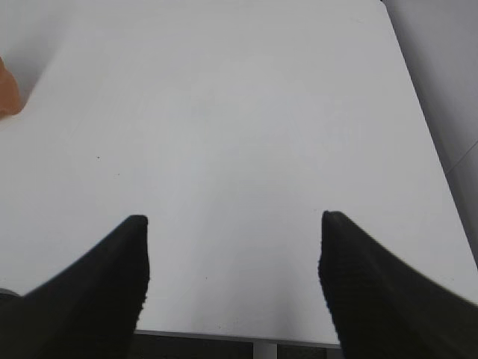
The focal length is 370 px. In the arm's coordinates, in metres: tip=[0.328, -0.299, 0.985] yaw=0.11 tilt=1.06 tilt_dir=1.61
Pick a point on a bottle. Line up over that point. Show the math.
Bottle: pixel (8, 89)
Going straight down, the gripper lands at: (200, 357)
Error right in the picture ≈ -0.223 m
Error up in the picture ≈ 0.263 m
Picture right, in the arm's axes = (cos(yaw), sin(yaw)) = (cos(0.11), sin(0.11)) = (0.994, 0.110)
Picture up, in the arm's axes = (-sin(yaw), cos(yaw)) = (-0.110, 0.994)
Move = error right × picture right + error up × picture up = -0.223 × (0.994, 0.110) + 0.263 × (-0.110, 0.994) = (-0.251, 0.237) m
Target = tip + move = (0.328, -0.299) + (-0.251, 0.237) = (0.077, -0.062) m
Length of the move = √((-0.251)² + 0.237²) = 0.345 m
Already lined up (within 0.02 m)? 0.345 ≥ 0.02, so no
